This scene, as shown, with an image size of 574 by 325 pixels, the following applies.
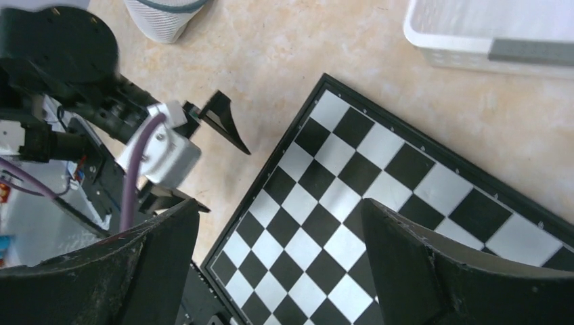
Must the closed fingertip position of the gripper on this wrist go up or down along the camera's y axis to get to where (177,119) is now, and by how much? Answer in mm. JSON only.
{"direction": "up", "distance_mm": 54}

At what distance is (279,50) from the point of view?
0.403 meters

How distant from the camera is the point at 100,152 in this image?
2.069 feet

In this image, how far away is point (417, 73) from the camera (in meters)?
0.305

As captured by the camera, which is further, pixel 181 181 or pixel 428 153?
pixel 428 153

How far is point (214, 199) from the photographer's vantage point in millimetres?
445

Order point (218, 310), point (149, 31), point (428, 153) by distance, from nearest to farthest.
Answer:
point (428, 153) → point (218, 310) → point (149, 31)

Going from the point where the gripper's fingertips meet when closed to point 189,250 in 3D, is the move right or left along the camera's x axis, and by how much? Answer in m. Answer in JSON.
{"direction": "left", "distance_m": 0.041}

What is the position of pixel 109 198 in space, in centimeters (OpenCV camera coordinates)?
(-36.1, 7.0, 59.2)

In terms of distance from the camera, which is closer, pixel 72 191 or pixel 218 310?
pixel 218 310

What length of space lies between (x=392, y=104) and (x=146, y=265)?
29.1cm

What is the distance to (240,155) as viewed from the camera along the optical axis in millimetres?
424

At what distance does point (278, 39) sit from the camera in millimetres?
406

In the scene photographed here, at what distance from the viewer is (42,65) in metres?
0.201

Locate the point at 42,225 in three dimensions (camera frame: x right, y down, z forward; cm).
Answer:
(-63.9, 15.8, 75.5)

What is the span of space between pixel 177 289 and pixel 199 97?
410mm

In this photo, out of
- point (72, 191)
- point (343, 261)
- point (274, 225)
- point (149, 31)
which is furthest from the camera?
point (72, 191)

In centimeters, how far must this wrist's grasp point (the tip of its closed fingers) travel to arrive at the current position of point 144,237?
7.0

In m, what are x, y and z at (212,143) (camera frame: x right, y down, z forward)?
(-0.116, -0.032, 0.456)

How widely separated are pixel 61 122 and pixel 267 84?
0.624 meters

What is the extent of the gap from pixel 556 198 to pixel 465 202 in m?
0.068

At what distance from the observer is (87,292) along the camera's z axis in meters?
0.064

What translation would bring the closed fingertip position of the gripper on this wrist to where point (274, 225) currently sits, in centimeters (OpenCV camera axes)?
(-1.2, 5.4, 21.0)

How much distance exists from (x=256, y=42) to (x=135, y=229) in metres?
0.381

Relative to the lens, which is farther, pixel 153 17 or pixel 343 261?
pixel 153 17

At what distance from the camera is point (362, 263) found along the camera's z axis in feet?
0.980

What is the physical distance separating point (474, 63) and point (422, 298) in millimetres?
248
